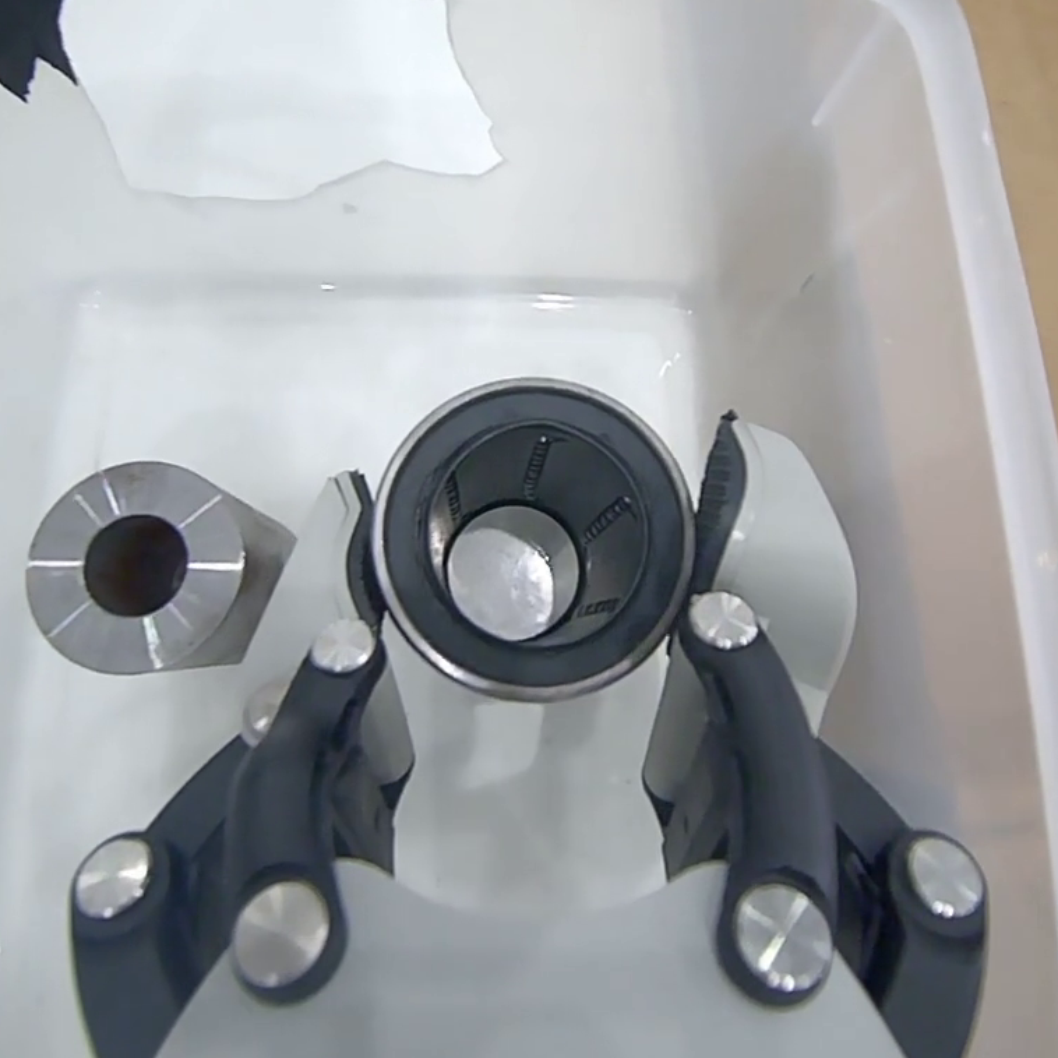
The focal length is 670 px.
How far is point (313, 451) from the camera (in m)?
0.176
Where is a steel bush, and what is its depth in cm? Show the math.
Position in the image: (138, 570)
Opposite edges: (105, 671), (193, 474)
Apparent size = √((193 − 105)² + (671 − 474)²) = 216 px
Actual size ≈ 3.7 cm
Distance = focal length × actual size / apparent size = 670 × 3.7 / 216 = 11.5 cm
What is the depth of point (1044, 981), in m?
0.075
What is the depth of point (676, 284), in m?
0.189
